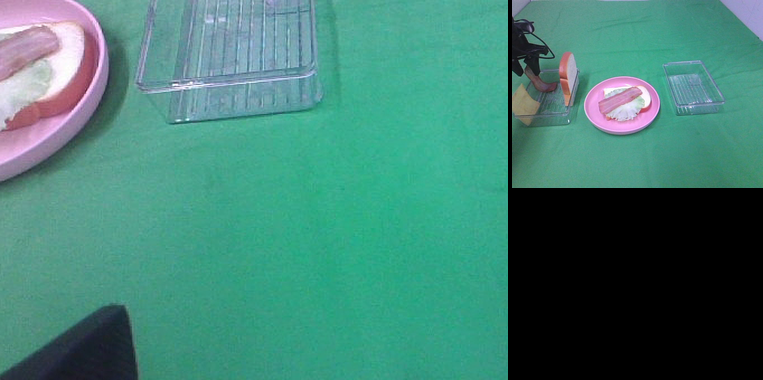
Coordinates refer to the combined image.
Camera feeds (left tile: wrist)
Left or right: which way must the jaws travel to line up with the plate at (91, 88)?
Pretty sure it's left.
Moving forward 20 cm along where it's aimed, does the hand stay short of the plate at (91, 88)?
yes
